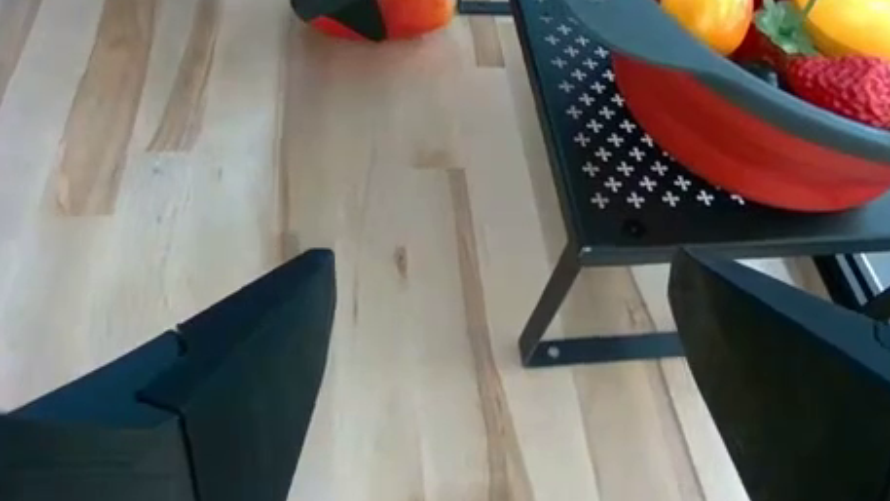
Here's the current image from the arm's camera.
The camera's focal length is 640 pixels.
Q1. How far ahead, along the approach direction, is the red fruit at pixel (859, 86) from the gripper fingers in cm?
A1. Estimated 9.4 centimetres.

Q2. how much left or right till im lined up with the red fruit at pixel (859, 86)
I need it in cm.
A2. About 11.3 centimetres to the right, I think.

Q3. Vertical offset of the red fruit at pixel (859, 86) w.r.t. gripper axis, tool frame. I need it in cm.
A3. Looks like 1.3 centimetres up.

